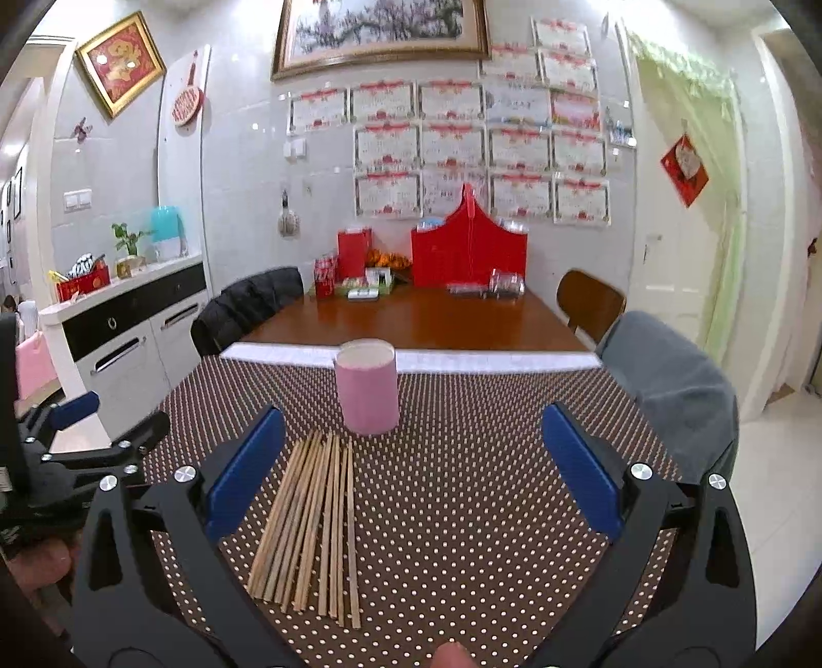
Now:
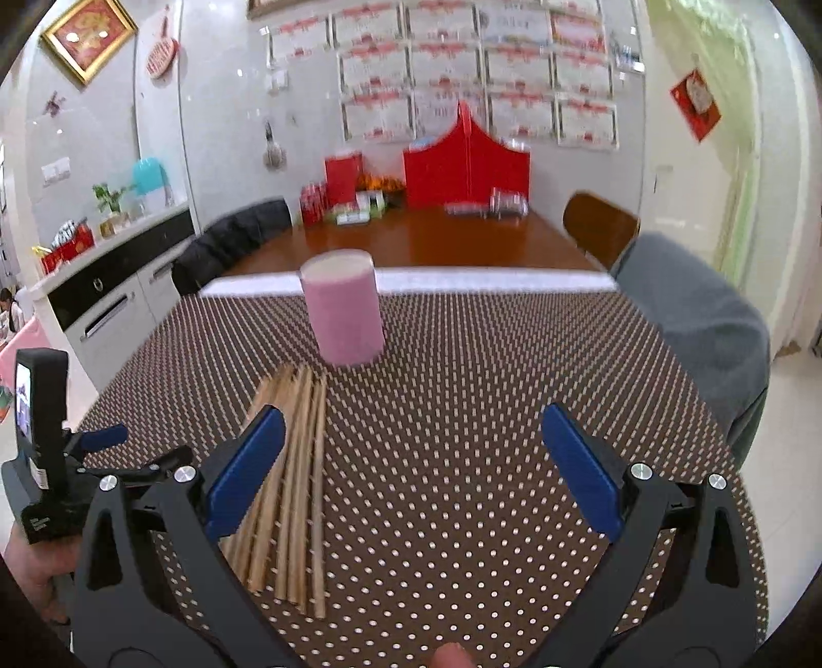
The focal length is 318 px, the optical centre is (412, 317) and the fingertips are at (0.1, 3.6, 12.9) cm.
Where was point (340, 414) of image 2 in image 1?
[366, 474]
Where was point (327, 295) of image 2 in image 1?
[357, 378]
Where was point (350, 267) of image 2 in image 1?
[377, 356]
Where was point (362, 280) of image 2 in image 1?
[386, 367]
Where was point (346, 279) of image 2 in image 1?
[375, 367]
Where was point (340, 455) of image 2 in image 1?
[368, 506]
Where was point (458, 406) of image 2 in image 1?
[462, 469]
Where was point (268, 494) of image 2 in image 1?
[308, 535]
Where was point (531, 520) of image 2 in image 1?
[521, 553]
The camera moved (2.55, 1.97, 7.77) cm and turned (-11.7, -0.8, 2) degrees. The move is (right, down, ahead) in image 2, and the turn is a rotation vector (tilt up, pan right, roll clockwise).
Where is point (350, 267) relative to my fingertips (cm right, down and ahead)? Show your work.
In image 1: (377, 356)
Lens distortion: small
Without the rotation = (377, 356) rotated by (11.7, 0.8, -2) degrees = (382, 292)
Disparity in x = 382 − 350 = 32 px
Pixels from centre = 382 − 412 = -30 px
Depth = (focal length × move right − pixels from centre × move ahead) / disparity = (318 × 2.55 − (-30) × 7.77) / 32 = (810.9 − (-233.1)) / 32 = 1044 / 32 = 32.6 cm
Right of the camera ≈ -6.5 cm
Down from the camera ≈ -5.2 cm
From the fingertips = (right, down, depth) − fingertips = (-6.5, -5.2, 32.6) − (0.1, 3.6, 12.9) = (-6.6, -8.8, 19.7) cm
Would the fingertips close on that exact spot? no
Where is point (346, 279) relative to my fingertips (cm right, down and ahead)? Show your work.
In image 1: (375, 367)
Lens distortion: small
Without the rotation = (375, 367) rotated by (11.7, 0.8, -2) degrees = (381, 303)
Disparity in x = 381 − 346 = 35 px
Pixels from centre = 381 − 412 = -31 px
Depth = (focal length × move right − pixels from centre × move ahead) / disparity = (318 × 2.55 − (-31) × 7.77) / 35 = (810.9 − (-240.87)) / 35 = 1051.77 / 35 = 30.1 cm
Right of the camera ≈ -6.4 cm
Down from the camera ≈ -3.6 cm
From the fingertips = (right, down, depth) − fingertips = (-6.4, -3.6, 30.1) − (0.1, 3.6, 12.9) = (-6.5, -7.2, 17.2) cm
Would the fingertips close on that exact spot? no
